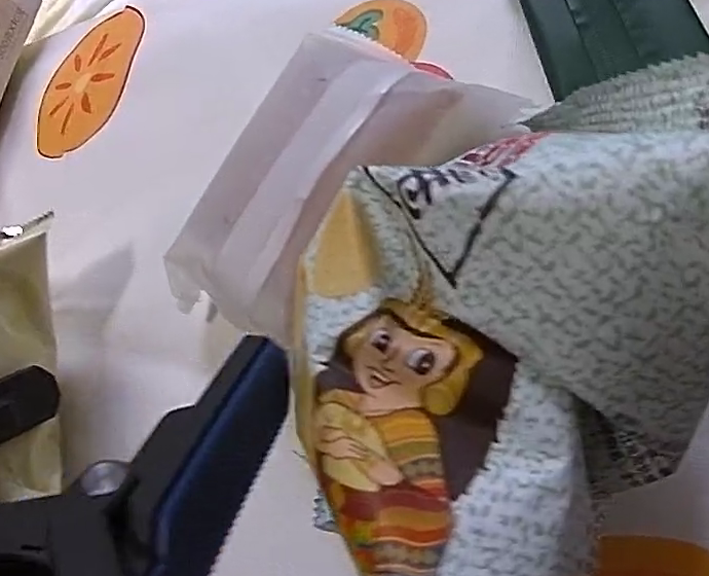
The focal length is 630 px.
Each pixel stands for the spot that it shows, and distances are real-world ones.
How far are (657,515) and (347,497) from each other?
75 millimetres

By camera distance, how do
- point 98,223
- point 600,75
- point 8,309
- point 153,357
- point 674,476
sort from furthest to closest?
point 98,223, point 153,357, point 8,309, point 600,75, point 674,476

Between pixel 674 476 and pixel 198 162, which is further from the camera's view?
pixel 198 162

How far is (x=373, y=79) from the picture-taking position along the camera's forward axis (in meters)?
0.147

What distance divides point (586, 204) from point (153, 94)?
0.213m

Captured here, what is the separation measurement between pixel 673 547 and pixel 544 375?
7.2cm

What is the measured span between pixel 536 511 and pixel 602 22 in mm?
133

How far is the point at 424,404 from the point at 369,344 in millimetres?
12

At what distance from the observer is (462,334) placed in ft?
0.267

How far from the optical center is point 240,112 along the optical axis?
0.684ft

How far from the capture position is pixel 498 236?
0.250 feet

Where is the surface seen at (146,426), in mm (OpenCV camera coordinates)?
(-69, 46, 194)

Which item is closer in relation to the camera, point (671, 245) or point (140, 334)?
point (671, 245)

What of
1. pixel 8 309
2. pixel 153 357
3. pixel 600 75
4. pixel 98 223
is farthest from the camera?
pixel 98 223

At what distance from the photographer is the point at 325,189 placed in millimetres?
141

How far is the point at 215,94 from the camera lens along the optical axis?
22.0 cm

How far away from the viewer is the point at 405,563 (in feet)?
0.245

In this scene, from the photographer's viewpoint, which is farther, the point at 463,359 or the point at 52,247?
the point at 52,247

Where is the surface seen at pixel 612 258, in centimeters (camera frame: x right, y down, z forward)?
(2.9, -0.3, 6.8)

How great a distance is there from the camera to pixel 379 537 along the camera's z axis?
7.7cm

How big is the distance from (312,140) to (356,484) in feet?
0.293

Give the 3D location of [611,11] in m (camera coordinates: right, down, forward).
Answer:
(0.068, -0.074, 0.148)

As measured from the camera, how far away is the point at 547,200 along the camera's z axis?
7.2cm
